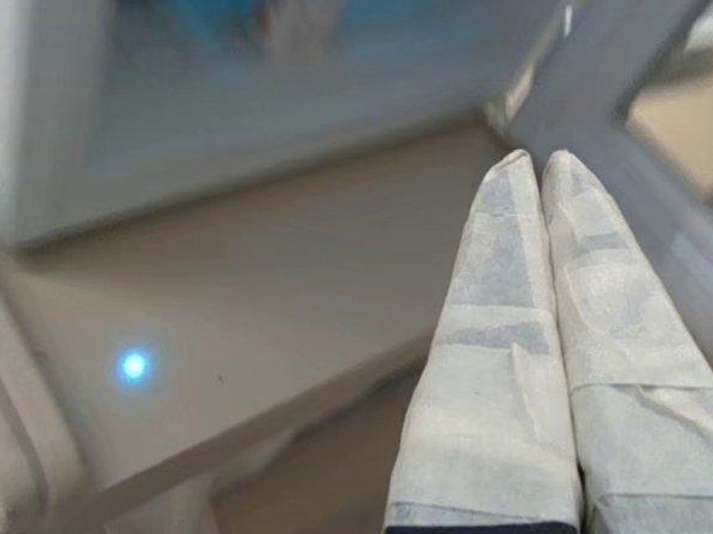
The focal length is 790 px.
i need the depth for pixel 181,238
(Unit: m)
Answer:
0.462
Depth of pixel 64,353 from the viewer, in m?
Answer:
0.401
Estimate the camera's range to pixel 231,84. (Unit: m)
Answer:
0.472
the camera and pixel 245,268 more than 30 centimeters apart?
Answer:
yep
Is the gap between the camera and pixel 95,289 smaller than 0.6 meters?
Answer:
yep
